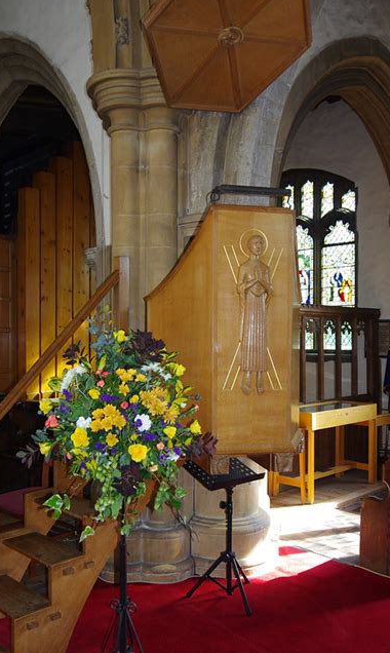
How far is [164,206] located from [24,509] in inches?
77.7

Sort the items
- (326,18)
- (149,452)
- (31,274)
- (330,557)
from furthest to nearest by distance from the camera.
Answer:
(31,274)
(326,18)
(330,557)
(149,452)

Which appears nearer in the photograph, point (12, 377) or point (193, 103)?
point (193, 103)

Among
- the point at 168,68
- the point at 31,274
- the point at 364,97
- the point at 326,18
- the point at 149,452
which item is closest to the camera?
the point at 149,452

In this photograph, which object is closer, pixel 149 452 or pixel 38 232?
pixel 149 452

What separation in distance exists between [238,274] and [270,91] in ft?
5.97

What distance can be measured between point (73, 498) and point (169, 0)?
2732 millimetres

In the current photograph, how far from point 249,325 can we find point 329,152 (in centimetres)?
645

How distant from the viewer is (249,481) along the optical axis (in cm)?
350

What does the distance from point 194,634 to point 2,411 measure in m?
1.42

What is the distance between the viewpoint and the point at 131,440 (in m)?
2.39

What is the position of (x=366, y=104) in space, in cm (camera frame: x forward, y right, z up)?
(669, 173, 223)

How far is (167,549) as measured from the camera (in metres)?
3.96

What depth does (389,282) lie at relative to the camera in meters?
7.88

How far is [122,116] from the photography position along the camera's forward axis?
412 centimetres

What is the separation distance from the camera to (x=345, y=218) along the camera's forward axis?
28.5 feet

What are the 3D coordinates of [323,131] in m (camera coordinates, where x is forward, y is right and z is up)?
(8.72, 1.69, 2.55)

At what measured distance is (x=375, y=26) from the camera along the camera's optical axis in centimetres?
604

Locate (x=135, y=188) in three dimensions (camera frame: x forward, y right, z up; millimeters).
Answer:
(4182, -370, 865)

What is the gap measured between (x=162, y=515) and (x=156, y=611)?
0.65 m

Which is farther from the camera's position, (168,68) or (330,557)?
(330,557)

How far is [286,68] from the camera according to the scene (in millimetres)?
3633

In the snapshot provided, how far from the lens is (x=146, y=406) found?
2.42m
